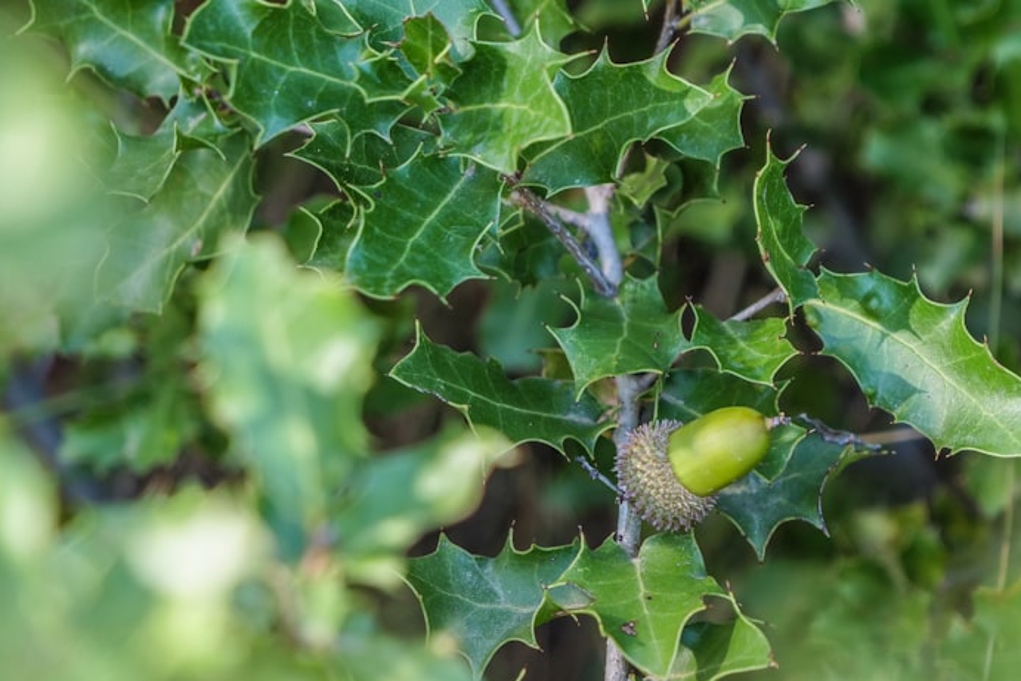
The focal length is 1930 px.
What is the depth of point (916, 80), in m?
0.452
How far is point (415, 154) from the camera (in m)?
0.308
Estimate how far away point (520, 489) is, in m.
0.536
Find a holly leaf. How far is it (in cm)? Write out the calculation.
Location: (285, 381)
Endpoints: (259, 237), (312, 541)
Size in pixels = √((312 - 259)² + (541 - 237)²) = 309 px
True size ≈ 3.5 cm
Depth = focal length × true size / size in pixels = 1930 × 3.5 / 309 = 21.9 cm
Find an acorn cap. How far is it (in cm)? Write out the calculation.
Location: (658, 480)
Endpoints: (631, 432), (684, 529)
Size in pixels = √((684 - 631)² + (529 - 432)²) = 111 px
True size ≈ 1.9 cm
Depth = focal length × true size / size in pixels = 1930 × 1.9 / 111 = 33.0 cm
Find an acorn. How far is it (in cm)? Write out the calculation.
Location: (689, 464)
Endpoints: (625, 497), (774, 420)
Size in pixels = √((774 - 625)² + (497 - 420)²) = 168 px
True size ≈ 2.8 cm
Depth = focal length × true size / size in pixels = 1930 × 2.8 / 168 = 32.2 cm
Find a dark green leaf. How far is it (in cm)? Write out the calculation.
Location: (503, 396)
Endpoints: (401, 361), (600, 432)
Size in pixels = √((600 - 401)² + (432 - 361)²) = 211 px
True size ≈ 3.5 cm
Depth = focal length × true size / size in pixels = 1930 × 3.5 / 211 = 32.0 cm
